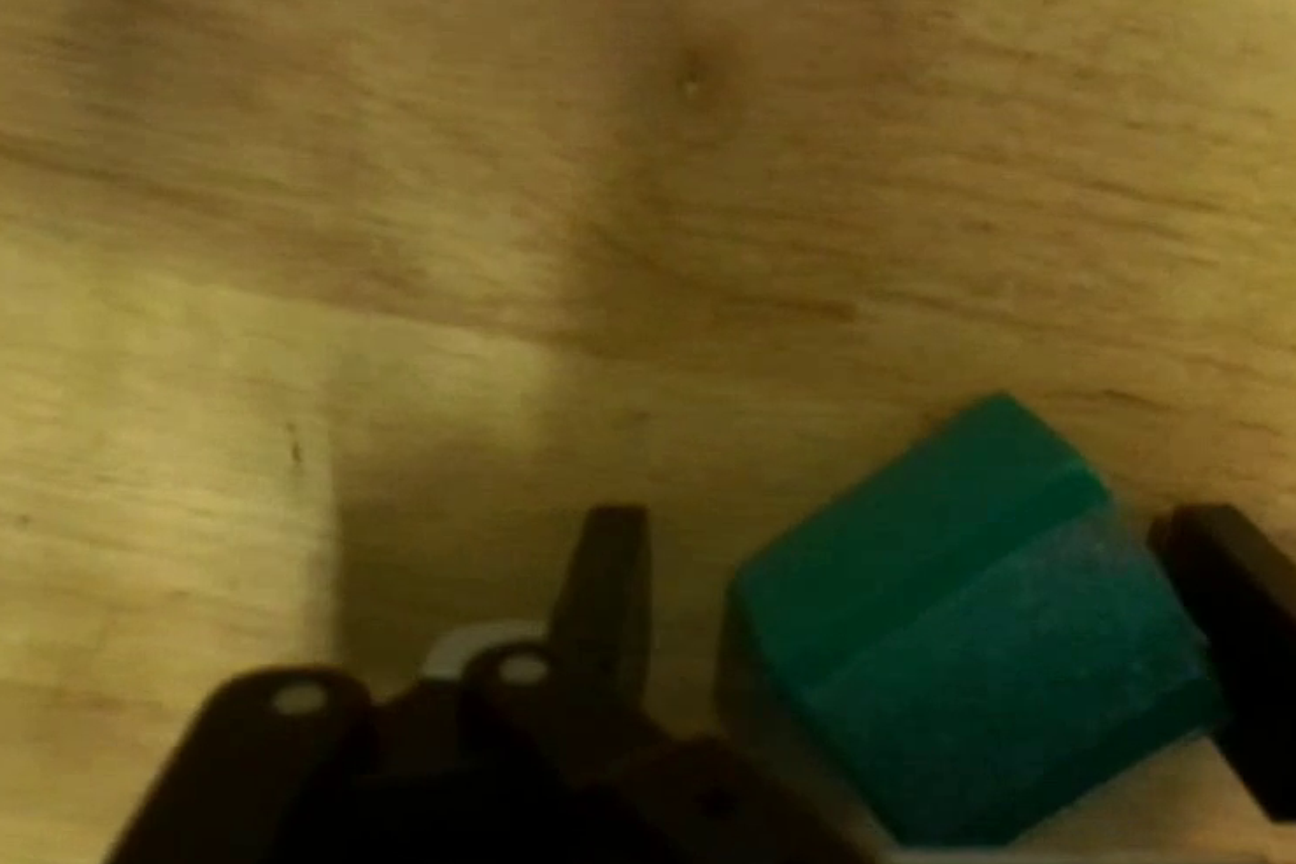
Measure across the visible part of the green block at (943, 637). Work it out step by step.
Actual size ≈ 4.4 cm
Opposite edges: (845, 493), (1062, 809)
Size in pixels = sqrt((1062 - 845)^2 + (809 - 493)^2) = 383 px
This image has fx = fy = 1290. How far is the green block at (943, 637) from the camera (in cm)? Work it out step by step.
Depth = focal length * actual size / size in pixels = 1290 * 4.4 / 383 = 14.8 cm
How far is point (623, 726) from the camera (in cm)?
11.0
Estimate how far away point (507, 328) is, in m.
0.16
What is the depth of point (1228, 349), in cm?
16.2
